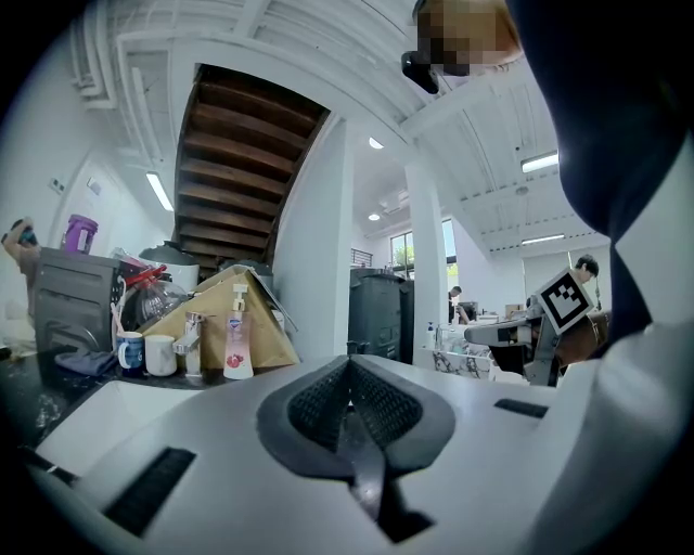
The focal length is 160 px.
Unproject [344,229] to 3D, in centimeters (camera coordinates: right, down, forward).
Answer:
(-2.0, -30.0, 97.9)

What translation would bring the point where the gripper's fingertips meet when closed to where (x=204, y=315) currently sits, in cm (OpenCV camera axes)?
(-40.0, 5.1, 24.8)

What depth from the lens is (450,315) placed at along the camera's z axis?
1775 mm

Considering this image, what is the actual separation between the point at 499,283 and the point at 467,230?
260.6cm

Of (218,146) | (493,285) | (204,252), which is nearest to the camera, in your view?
(218,146)

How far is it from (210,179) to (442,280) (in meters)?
2.465

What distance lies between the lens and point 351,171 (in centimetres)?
107.5

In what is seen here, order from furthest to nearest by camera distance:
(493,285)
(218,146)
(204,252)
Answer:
(493,285) → (204,252) → (218,146)

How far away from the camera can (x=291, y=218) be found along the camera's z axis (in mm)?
1875

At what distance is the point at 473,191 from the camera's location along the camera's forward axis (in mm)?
2166

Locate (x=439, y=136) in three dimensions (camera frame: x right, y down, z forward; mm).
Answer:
(1052, -1628, 1371)

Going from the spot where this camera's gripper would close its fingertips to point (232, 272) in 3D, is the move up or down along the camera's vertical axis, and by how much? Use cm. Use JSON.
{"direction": "up", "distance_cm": 8.3}

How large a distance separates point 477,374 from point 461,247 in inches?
224.33

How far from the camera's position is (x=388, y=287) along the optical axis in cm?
125.6

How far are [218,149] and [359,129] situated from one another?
1.333 meters

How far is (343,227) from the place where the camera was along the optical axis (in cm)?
97.5

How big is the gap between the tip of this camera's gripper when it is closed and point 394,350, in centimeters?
127.1

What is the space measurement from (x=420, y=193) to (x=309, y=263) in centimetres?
128.2

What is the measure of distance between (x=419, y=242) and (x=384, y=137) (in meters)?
1.090

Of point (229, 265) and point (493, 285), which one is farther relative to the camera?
point (493, 285)

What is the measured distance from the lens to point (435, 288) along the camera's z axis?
49.64 inches

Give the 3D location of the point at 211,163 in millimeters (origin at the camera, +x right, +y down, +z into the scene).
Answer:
(-1373, -1167, 1166)

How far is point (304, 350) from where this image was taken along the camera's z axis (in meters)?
1.143

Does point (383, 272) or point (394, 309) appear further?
point (394, 309)

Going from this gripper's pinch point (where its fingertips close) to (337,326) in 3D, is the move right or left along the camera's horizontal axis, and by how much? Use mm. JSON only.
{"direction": "left", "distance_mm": 62}

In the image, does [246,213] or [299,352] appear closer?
[299,352]

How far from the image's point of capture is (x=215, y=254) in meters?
1.810
